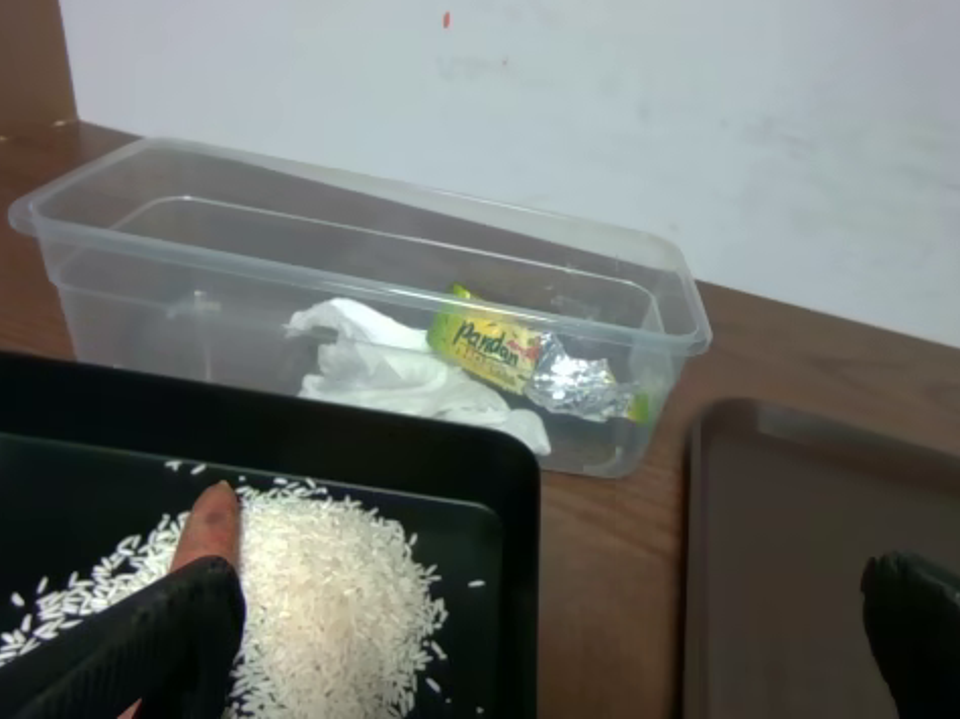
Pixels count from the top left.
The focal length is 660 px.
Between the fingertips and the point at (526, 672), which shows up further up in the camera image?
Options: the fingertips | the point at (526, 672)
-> the fingertips
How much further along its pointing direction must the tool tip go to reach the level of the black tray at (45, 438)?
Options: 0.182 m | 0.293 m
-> 0.182 m
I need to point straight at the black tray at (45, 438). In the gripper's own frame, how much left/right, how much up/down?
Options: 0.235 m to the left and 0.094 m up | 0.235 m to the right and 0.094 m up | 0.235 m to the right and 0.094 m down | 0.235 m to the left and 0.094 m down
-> 0.235 m to the left and 0.094 m down
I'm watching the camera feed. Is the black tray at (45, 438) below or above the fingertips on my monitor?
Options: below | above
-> above
